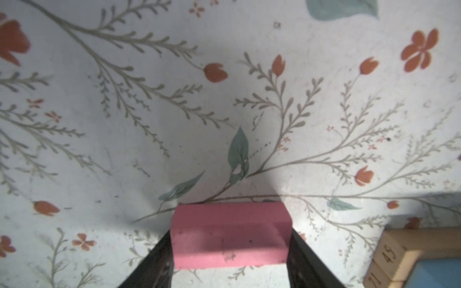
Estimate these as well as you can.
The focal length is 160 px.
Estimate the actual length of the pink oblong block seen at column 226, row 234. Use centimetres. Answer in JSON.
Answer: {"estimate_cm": 6.0}
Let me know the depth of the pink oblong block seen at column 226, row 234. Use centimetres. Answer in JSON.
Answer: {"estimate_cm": 7.9}
